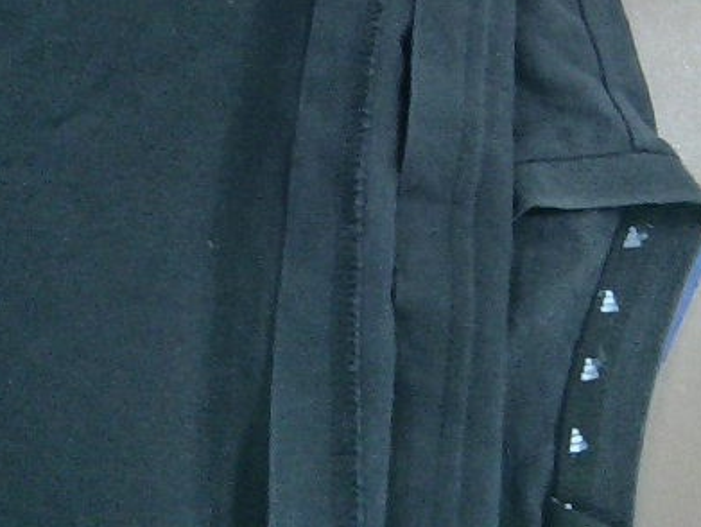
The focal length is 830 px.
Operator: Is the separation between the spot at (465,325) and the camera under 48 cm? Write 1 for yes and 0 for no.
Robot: 1
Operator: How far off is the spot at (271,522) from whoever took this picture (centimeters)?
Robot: 20.2 cm
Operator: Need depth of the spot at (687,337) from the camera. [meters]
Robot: 0.248 m
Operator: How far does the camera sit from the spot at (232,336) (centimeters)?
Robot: 20.7 cm
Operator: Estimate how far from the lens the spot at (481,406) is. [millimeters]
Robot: 216 mm
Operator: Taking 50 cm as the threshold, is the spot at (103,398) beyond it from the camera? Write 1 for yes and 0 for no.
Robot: 0
